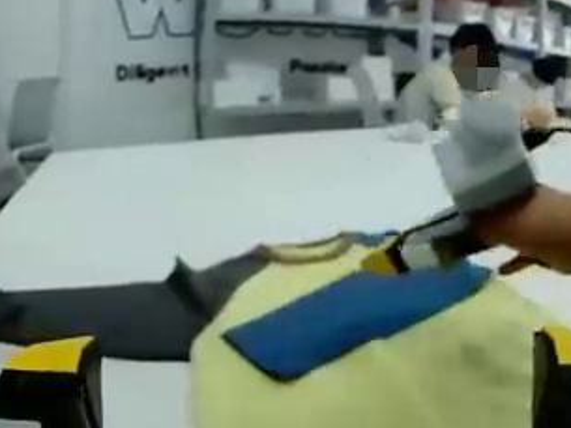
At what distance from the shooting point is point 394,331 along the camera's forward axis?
0.361 m

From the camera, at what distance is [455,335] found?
0.347 m

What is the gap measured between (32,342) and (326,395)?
28.5cm

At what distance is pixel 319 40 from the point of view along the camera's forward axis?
284.0 cm

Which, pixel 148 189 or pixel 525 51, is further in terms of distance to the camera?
pixel 525 51

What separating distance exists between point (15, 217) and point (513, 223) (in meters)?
0.736

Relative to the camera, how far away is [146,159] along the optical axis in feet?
3.156

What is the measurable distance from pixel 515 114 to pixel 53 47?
252.5 cm

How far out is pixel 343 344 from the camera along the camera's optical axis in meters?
0.348

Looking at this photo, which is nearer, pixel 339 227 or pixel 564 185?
pixel 339 227

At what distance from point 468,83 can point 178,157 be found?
123.9 cm

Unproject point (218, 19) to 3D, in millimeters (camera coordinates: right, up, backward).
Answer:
(-390, 1055, -1983)

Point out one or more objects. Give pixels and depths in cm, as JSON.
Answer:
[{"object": "blue sleeve", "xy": [349, 314], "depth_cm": 38.9}]

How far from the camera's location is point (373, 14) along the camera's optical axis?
2.886 meters

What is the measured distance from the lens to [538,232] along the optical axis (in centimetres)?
23.2

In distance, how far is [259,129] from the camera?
9.279 feet

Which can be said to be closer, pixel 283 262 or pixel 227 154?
pixel 283 262

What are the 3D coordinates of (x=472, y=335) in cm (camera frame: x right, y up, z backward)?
(17.7, -12.4, -34.5)
